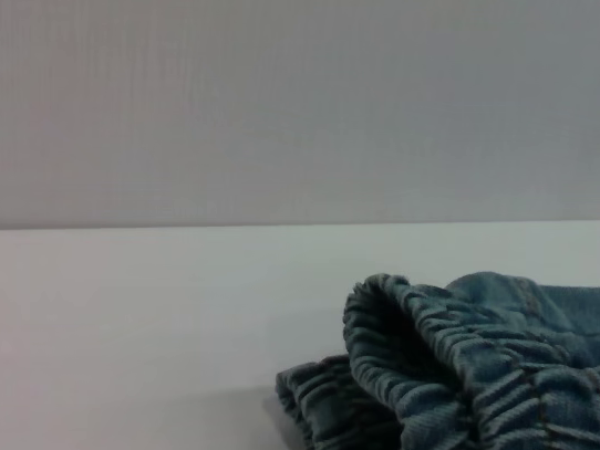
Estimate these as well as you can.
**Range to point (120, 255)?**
33.7cm

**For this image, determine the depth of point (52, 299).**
29.9cm

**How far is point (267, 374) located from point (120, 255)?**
10.3cm

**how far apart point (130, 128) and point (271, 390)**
14.4cm

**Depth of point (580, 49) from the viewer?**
39.4cm

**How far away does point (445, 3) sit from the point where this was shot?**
34.8cm

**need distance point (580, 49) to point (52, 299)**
31.8cm

